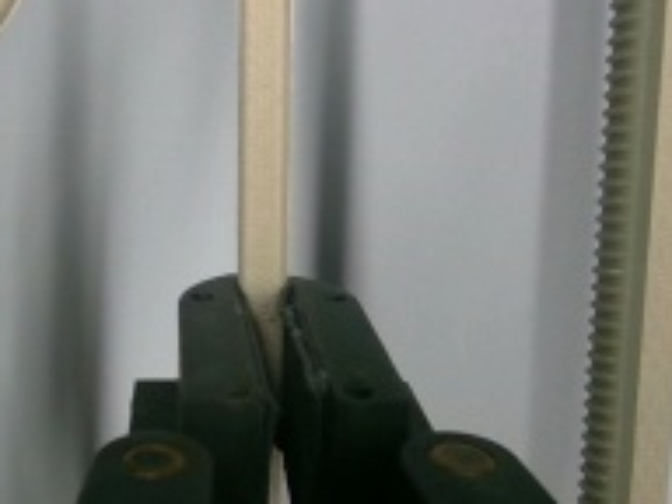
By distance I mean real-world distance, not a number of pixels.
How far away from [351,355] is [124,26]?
11.3 cm

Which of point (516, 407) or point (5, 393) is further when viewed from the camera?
point (516, 407)

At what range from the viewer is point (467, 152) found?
7.00 inches

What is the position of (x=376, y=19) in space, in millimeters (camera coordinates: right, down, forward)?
(8, -51, 174)

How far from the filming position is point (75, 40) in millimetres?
160

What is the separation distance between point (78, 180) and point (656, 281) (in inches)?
4.45

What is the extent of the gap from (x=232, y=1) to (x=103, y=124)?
0.127 ft

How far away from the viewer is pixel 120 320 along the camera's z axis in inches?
6.35

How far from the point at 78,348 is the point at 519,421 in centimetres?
10.0

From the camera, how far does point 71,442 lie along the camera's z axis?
158 mm

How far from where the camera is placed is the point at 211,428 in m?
0.068

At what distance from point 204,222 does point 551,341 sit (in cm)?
8.2

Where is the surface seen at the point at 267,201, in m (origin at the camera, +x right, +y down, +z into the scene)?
(-0.008, -0.006, 0.087)

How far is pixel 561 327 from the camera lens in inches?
7.15

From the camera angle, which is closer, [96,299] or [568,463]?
[96,299]

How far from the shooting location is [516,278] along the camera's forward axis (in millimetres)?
180

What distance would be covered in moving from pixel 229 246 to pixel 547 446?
0.085 m

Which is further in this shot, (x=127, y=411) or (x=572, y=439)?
(x=572, y=439)

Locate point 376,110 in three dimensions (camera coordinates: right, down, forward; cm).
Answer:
(0.8, -3.1, 17.4)

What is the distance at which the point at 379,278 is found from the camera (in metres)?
0.173

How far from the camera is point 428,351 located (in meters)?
0.175
